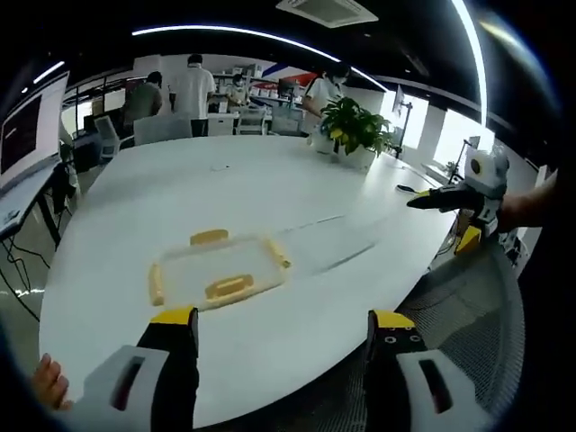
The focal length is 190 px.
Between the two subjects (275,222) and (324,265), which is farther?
(275,222)

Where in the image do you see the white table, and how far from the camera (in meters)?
(270,179), 0.554 meters

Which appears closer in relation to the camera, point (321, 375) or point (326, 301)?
point (321, 375)

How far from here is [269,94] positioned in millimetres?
4582

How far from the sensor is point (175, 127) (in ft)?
3.73

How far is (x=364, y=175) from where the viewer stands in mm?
796

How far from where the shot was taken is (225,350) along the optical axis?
165 mm

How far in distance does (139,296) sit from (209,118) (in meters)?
3.21

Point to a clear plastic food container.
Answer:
(219, 272)

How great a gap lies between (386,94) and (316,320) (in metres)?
6.21

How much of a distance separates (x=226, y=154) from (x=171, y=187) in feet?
1.14

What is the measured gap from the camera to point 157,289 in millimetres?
203

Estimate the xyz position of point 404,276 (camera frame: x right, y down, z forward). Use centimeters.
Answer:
(22.5, 10.3, 29.9)

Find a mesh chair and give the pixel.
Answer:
(468, 314)

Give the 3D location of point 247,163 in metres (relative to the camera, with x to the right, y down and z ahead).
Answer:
(-0.139, -0.213, 0.657)

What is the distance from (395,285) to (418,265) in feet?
0.36

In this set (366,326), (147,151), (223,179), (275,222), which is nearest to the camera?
(366,326)

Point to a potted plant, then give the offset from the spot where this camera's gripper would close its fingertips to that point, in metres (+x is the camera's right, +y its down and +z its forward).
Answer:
[355,130], offset (0.304, -0.451, 0.596)

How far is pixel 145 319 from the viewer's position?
0.16 m

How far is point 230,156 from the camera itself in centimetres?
70.6

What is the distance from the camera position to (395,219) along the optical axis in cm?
48.7
